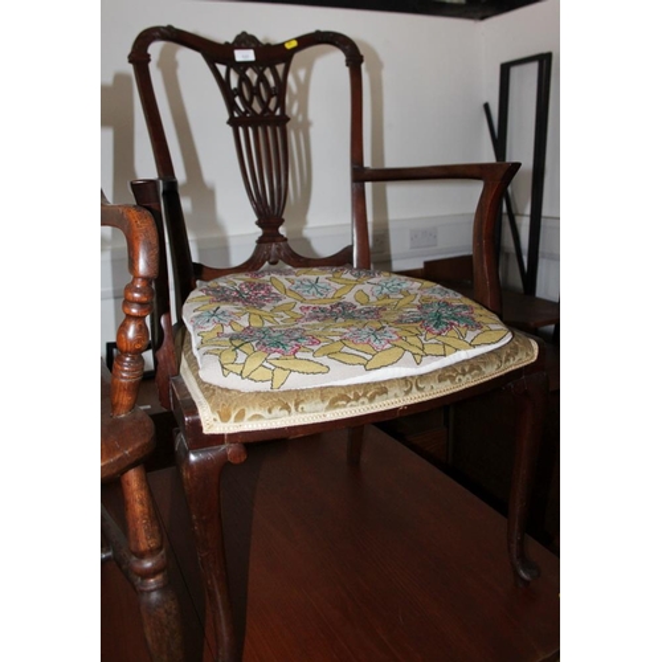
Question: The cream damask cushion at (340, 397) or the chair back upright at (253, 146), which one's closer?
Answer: Going with the cream damask cushion.

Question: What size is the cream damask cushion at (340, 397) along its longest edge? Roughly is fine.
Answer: 0.4 meters or so.

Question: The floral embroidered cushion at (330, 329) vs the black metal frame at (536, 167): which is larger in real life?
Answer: The black metal frame is bigger.

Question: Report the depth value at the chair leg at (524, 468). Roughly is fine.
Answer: Depth: 1.5 meters.

